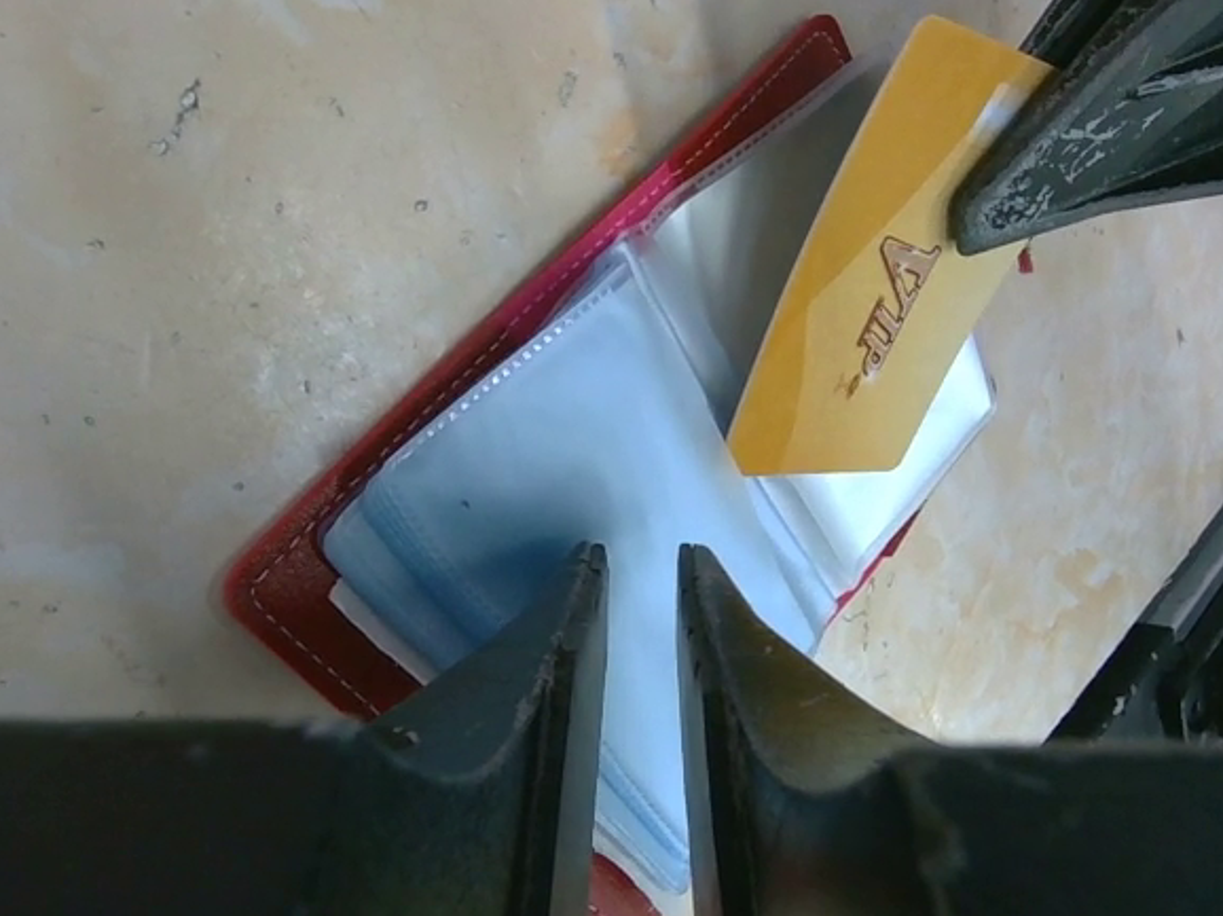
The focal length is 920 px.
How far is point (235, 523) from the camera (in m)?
0.12
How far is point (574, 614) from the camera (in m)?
0.11
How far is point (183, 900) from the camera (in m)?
0.03
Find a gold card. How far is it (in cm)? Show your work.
Pixel: (887, 295)
Opposite edges: (807, 472), (1004, 48)
Size in the image = sqrt((1004 - 807)^2 + (472 - 48)^2) = 468 px
Physical size: about 8.1 cm
Distance from the camera = focal length * physical size / size in the image = 920 * 8.1 / 468 = 15.9 cm
